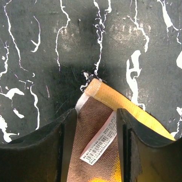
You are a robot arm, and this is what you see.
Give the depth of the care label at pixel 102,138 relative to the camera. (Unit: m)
Around 0.149 m.
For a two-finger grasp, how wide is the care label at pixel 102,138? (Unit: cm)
Best guess: 1.6 cm.
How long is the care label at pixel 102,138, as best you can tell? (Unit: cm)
Probably 4.8 cm.
